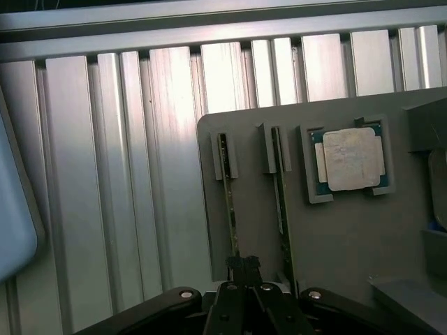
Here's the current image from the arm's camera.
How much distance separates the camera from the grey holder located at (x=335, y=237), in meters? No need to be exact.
Approximately 0.21 m.

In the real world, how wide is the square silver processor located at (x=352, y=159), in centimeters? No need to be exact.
It's about 4 cm across.

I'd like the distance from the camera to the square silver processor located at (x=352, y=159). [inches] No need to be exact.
8 in from the camera.

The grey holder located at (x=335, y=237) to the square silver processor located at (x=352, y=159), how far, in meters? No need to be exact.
0.06 m or so.

